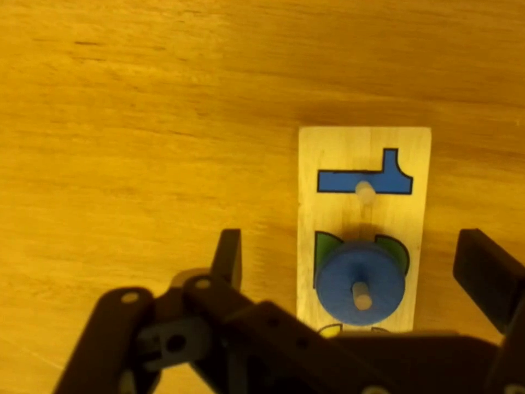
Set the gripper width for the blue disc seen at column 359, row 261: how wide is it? 3.6 cm
